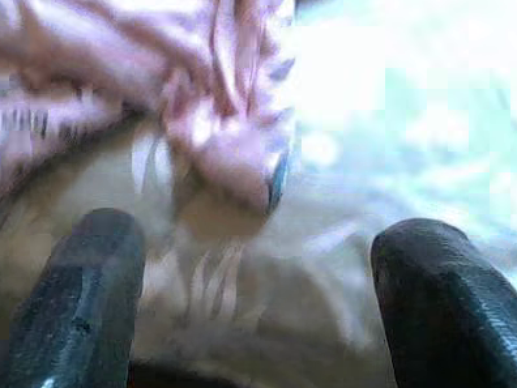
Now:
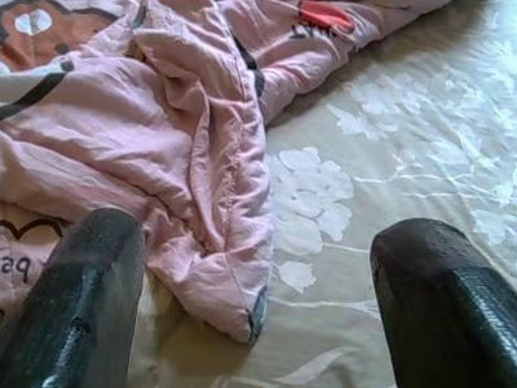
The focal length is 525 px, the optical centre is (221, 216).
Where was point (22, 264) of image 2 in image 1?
[40, 118]
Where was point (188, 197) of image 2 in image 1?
[210, 61]
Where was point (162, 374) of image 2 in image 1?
[179, 237]
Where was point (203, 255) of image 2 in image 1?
[224, 121]
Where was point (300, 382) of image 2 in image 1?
[317, 251]
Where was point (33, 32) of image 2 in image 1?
out of view
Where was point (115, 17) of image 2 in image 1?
out of view
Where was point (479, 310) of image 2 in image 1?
on the gripper
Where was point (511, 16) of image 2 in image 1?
out of view
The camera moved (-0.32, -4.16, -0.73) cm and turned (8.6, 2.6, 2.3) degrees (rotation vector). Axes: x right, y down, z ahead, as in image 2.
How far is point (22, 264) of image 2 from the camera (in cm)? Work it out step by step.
Match in image 1: (40, 118)
Lens distortion: small
Without the rotation = (40, 118) rotated by (-8.6, -2.6, -2.3) degrees = (14, 205)
Disparity in y = 205 − 264 = -59 px
Pixels from centre = 205 − 216 = -11 px
Depth = (focal length × move down − pixels from centre × move ahead) / disparity = (525 × (-4.16) − (-11) × (-0.73)) / (-59) = (-2184 − 8.03) / (-59) = -2192.03 / (-59) = 37.2 cm
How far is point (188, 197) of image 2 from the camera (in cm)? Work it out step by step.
Match in image 1: (210, 61)
Lens distortion: small
Without the rotation = (210, 61) rotated by (-8.6, -2.6, -2.3) degrees = (182, 144)
Disparity in y = 144 − 197 = -53 px
Pixels from centre = 144 − 216 = -72 px
Depth = (focal length × move down − pixels from centre × move ahead) / disparity = (525 × (-4.16) − (-72) × (-0.73)) / (-53) = (-2184 − 52.56) / (-53) = -2236.56 / (-53) = 42.2 cm
